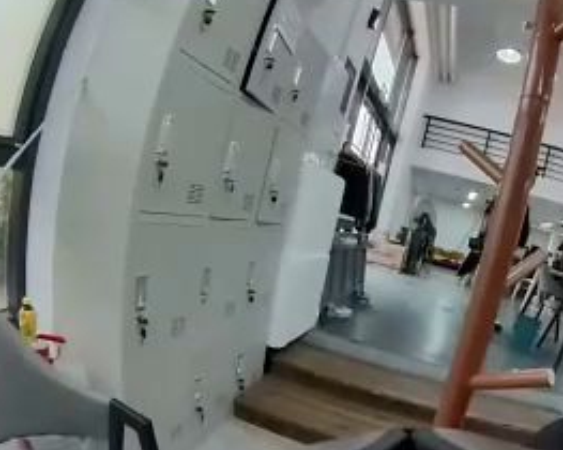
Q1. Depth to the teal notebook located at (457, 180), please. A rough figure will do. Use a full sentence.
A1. This image doesn't seem to have a teal notebook in it.

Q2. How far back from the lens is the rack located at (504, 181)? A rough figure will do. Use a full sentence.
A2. The camera depth at the rack located at (504, 181) is 0.26 m.

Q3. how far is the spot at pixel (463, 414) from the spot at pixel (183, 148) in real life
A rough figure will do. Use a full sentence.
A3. The 3D distance between the spot at pixel (183, 148) and the spot at pixel (463, 414) comes to 0.98 m.

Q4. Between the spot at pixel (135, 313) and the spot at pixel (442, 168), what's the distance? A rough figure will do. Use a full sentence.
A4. The segment joining the spot at pixel (135, 313) and the spot at pixel (442, 168) has a length of 5.12 m.

